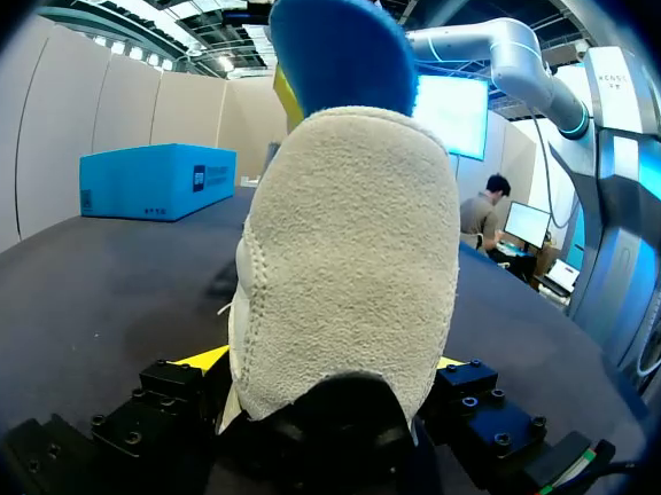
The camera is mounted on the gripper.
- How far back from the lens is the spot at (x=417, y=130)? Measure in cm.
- 6.8 cm
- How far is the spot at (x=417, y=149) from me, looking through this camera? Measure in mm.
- 66 mm
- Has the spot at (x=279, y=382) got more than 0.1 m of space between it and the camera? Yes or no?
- no
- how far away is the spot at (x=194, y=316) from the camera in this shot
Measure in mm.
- 155 mm
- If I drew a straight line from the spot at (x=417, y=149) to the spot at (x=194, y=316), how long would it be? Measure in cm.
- 17.5 cm
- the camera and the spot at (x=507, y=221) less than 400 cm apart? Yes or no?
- yes
